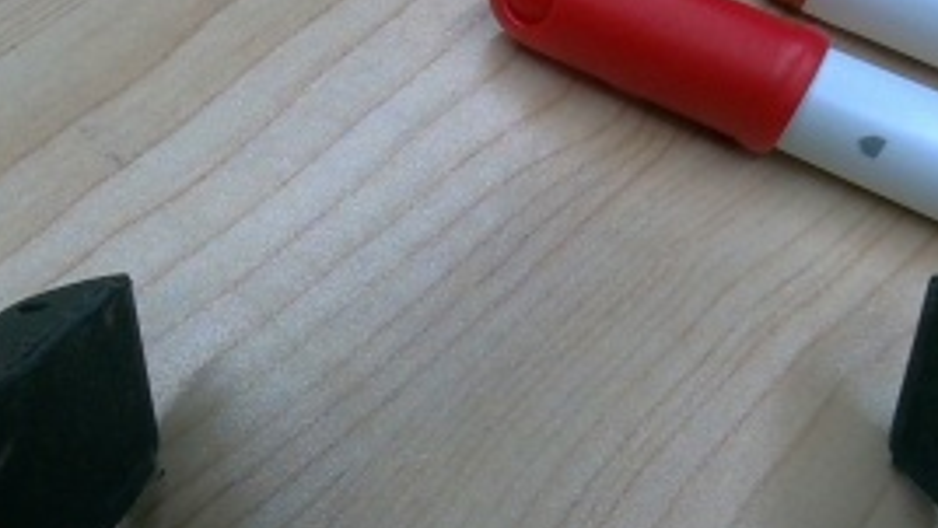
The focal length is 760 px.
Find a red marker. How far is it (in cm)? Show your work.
Pixel: (621, 19)
Edge pixels: (842, 171), (884, 71)
Size in the image = √((884 - 842)² + (171 - 71)²) = 108 px
Real size ≈ 1.4 cm
Depth = focal length · real size / size in the image = 760 · 1.4 / 108 = 9.9 cm
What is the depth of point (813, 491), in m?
0.095
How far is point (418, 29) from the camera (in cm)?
12.0
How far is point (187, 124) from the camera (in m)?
0.113
